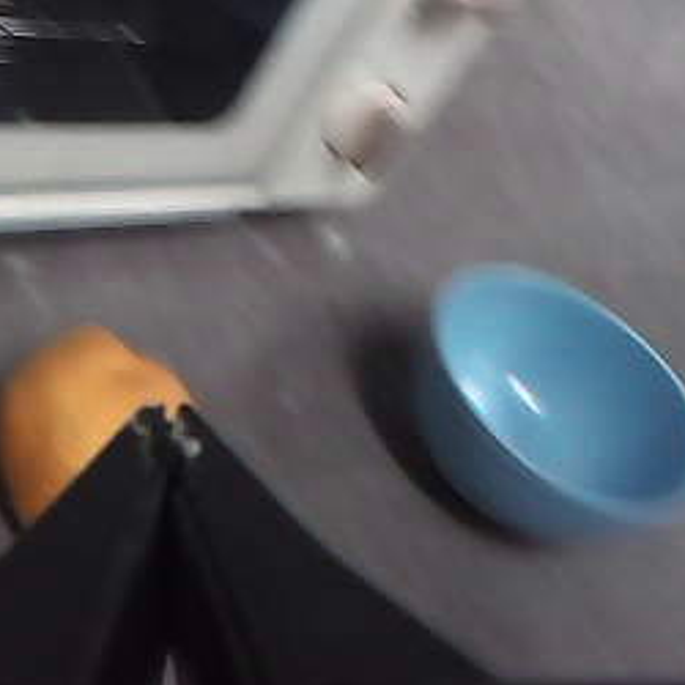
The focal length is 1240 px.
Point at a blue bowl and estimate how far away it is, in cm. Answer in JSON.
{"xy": [557, 420], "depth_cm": 52.7}
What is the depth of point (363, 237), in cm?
60.2
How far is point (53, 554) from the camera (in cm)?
9.6
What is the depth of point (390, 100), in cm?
51.2
